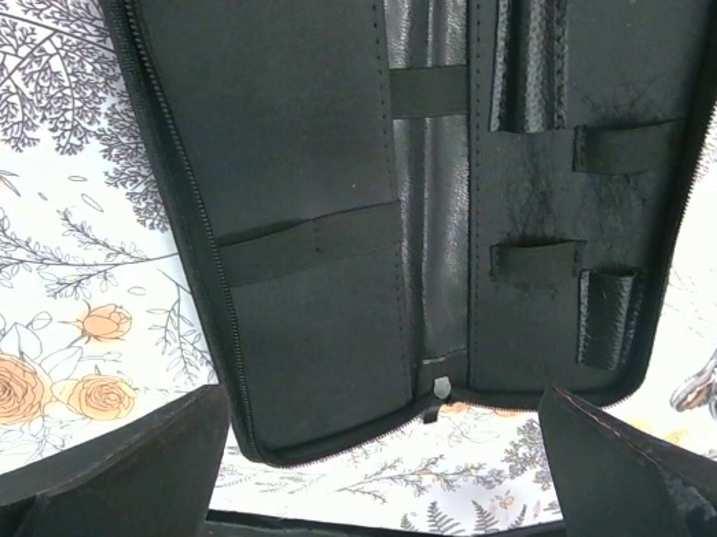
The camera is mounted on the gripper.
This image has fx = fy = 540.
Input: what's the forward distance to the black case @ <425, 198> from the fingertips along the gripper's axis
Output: approx. 10.8 cm
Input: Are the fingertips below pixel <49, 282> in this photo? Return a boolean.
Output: true
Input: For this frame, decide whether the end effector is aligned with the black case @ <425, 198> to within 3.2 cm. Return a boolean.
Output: true
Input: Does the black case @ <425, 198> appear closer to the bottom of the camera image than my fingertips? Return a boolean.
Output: false
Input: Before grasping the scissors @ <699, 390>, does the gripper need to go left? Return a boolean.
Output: false
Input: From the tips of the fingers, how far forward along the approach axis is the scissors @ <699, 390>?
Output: approx. 11.9 cm
